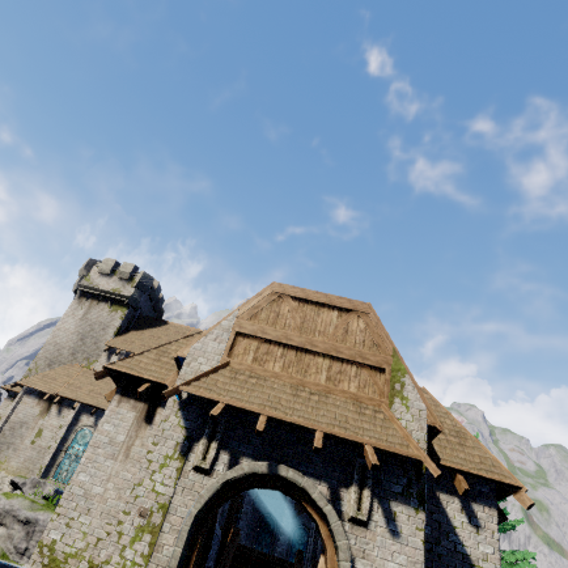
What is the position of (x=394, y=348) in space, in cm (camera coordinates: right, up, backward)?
(301, -183, -1212)

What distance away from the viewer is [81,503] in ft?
39.5

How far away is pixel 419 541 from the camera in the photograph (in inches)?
375

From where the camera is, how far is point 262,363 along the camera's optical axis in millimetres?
11718

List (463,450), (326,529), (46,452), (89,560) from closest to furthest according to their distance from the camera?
(326,529), (89,560), (463,450), (46,452)

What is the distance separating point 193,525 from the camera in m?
9.21

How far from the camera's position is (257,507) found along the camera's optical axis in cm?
3885

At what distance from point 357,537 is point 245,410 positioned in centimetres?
349

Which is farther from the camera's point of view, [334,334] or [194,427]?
[334,334]

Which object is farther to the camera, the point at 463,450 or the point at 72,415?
the point at 72,415

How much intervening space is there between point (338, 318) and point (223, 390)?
4.13m

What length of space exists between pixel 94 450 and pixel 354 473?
26.1 ft

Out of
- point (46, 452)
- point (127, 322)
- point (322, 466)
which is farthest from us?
point (127, 322)

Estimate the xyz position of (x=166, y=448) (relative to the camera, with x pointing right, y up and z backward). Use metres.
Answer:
(-2.85, -3.99, -10.17)

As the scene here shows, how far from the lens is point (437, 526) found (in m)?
12.5

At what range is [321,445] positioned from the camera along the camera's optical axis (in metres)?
9.52

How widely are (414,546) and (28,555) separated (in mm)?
13589

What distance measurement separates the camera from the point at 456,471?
1286 centimetres

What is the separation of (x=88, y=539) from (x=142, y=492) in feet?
12.2

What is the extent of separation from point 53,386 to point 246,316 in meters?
26.9

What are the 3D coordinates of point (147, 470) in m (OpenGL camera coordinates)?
(-3.22, -4.39, -9.86)

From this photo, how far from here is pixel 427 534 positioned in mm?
12328
